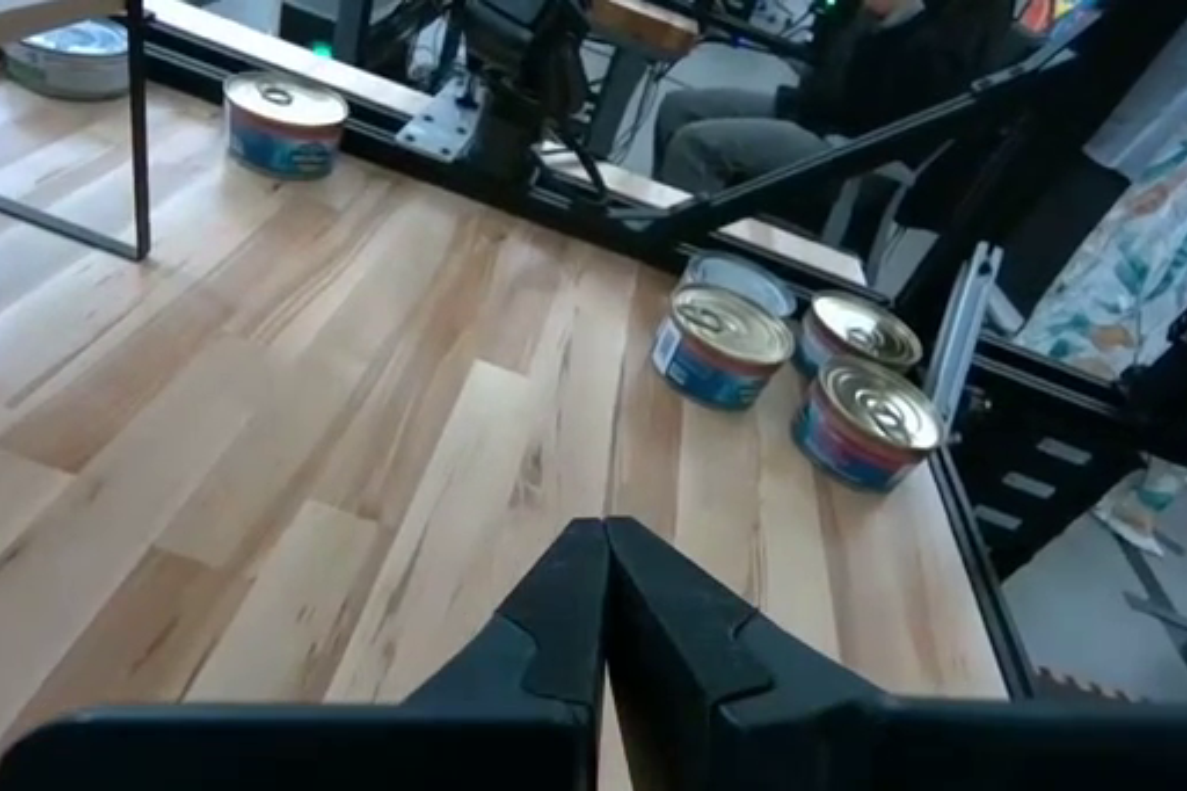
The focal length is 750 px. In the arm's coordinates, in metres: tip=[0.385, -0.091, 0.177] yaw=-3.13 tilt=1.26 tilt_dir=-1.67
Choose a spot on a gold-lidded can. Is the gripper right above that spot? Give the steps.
Gold-lidded can: pixel (868, 427)
Where the gripper would land: below the image
Error right in the image ~ 0.237 m
Error up in the image ~ 0.273 m
Image right, in the arm's axes = (cos(yaw), sin(yaw)) = (cos(-3.13), sin(-3.13)) = (-1.000, -0.012)
Image up, in the arm's axes = (-sin(yaw), cos(yaw)) = (0.012, -1.000)
Move = error right * image right + error up * image up = 0.237 * (-1.000, -0.012) + 0.273 * (0.012, -1.000) = (-0.234, -0.276) m
Goal = tip + move = (0.385, -0.091) + (-0.234, -0.276) = (0.151, -0.367) m
Length of the move = sqrt((-0.234)**2 + (-0.276)**2) = 0.362 m
Lined up (within 0.02 m)? 0.362 >= 0.02, so no
